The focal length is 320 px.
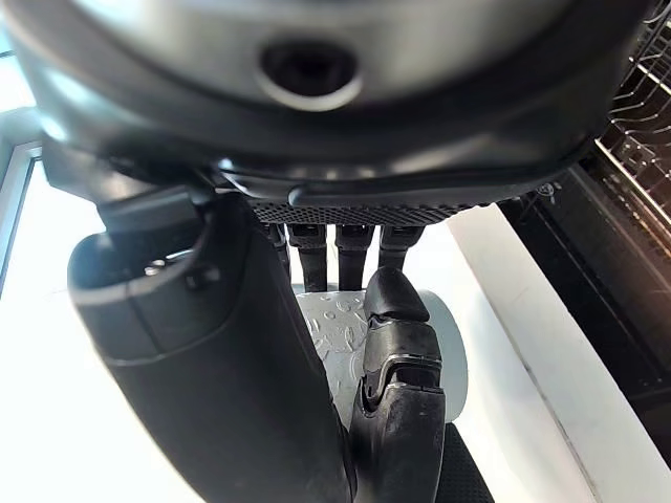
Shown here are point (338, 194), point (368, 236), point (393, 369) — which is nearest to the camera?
point (338, 194)

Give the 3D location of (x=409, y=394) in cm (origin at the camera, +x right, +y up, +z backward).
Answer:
(1.9, -3.3, -7.9)

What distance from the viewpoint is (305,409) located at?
7.2cm

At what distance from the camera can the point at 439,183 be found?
0.06 metres

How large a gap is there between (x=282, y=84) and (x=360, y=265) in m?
0.11

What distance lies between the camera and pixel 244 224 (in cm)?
6.1

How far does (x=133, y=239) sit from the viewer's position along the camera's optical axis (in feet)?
0.18

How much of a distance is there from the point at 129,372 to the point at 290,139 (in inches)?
1.84

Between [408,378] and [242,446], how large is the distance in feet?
0.14

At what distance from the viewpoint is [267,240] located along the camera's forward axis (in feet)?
0.21

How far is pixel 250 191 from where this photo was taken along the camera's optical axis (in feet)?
0.20

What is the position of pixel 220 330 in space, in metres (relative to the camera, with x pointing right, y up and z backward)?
(-0.020, -0.012, -0.056)

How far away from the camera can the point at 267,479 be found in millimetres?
70

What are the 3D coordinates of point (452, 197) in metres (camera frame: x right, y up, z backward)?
(0.023, 0.013, -0.063)

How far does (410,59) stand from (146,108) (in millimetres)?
37

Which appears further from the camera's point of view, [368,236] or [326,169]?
[368,236]

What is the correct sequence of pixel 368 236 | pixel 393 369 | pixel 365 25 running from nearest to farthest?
pixel 365 25 < pixel 393 369 < pixel 368 236

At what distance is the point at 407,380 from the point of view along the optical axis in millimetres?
82

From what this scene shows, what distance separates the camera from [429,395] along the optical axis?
7.9 cm

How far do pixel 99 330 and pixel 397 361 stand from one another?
0.218 feet

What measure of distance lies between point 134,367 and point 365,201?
0.05m

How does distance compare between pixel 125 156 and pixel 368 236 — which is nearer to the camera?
pixel 125 156

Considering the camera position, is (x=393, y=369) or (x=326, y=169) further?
(x=393, y=369)
